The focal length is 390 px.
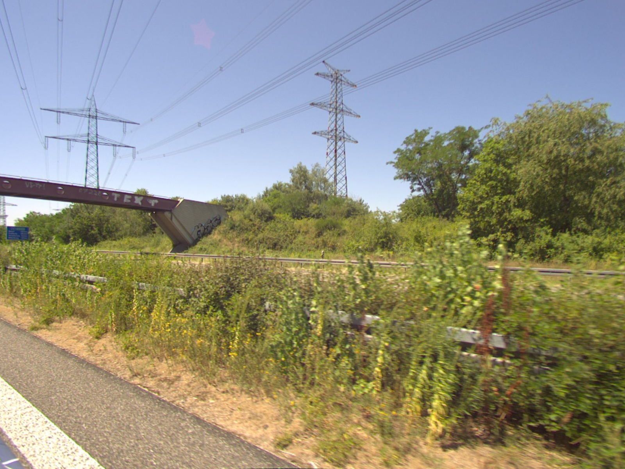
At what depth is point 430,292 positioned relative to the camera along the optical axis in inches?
149

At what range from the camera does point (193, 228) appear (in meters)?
44.6

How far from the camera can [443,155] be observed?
39797 mm

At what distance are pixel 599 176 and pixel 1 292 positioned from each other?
29825 mm

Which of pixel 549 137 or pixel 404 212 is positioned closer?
pixel 549 137

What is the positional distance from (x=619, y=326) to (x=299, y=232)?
41424 mm

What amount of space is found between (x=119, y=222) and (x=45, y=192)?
38.7m

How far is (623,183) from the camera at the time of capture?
924 inches

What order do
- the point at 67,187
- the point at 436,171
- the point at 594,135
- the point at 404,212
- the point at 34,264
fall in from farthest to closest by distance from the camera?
the point at 404,212 > the point at 436,171 > the point at 67,187 > the point at 594,135 > the point at 34,264

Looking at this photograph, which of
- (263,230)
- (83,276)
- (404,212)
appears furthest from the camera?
(404,212)

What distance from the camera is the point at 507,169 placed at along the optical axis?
90.3ft

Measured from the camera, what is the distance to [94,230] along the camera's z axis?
210ft

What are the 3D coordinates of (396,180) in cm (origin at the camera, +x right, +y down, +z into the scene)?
(942, -598, 4487)

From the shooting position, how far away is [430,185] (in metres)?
44.4

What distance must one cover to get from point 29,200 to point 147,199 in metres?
10.5

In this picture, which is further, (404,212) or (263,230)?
(404,212)

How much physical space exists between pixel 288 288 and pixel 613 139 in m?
21.7

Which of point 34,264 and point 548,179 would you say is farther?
point 548,179

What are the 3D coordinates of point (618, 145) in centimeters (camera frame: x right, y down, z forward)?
(1772, -503, 2377)

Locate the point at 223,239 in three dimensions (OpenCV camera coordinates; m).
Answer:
(-10.35, 0.59, 44.78)

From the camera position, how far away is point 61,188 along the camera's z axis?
1334 inches

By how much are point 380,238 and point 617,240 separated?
15.0m

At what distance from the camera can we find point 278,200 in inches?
2777
